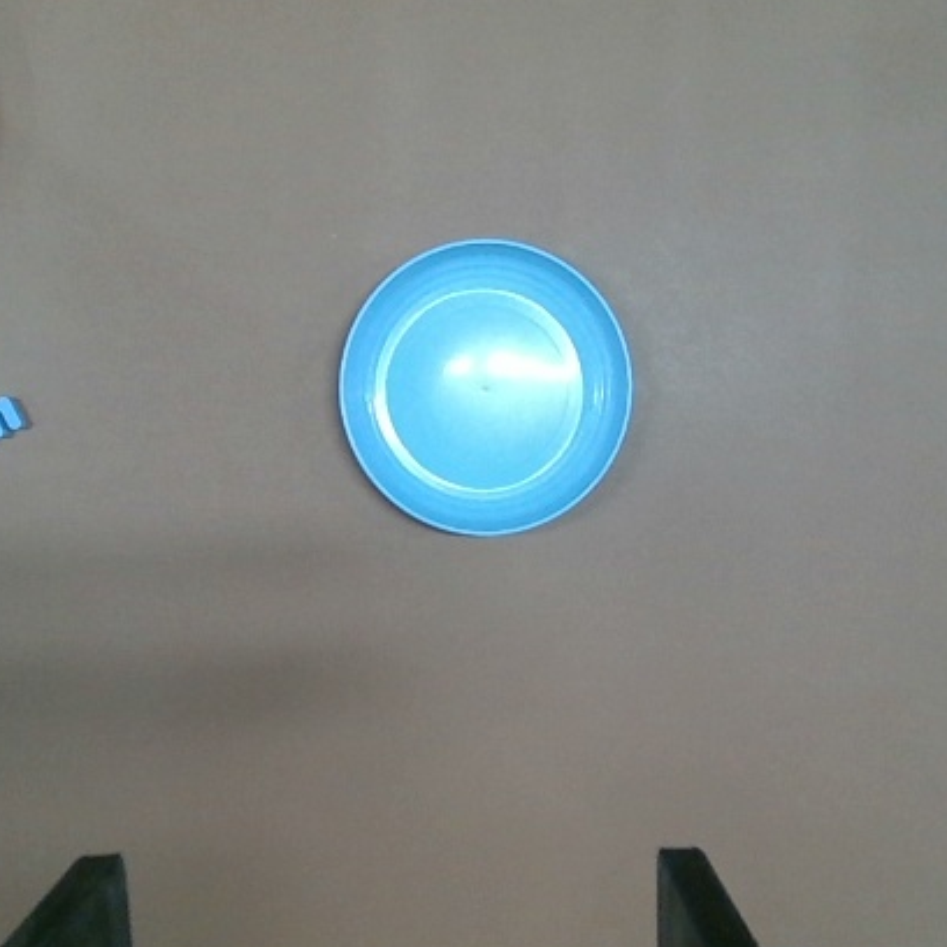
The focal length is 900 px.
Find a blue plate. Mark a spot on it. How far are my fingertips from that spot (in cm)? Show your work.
Where the fingertips would meet: pixel (396, 862), depth: about 16.4 cm
Blue plate: pixel (483, 358), depth: about 62.1 cm
Ahead = object depth - fingertip depth = 62.1 - 16.4 = 45.7 cm
Right of the fingertips: about 3.1 cm
Down from the fingertips: about -18.2 cm
Straight-line distance = sqrt(ahead^2 + right^2 + down^2) = sqrt(45.7^2 + 3.1^2 + (-18.2)^2) = 49.3 cm
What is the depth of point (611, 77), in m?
0.61
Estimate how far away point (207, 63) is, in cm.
59.9
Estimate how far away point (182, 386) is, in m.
0.62
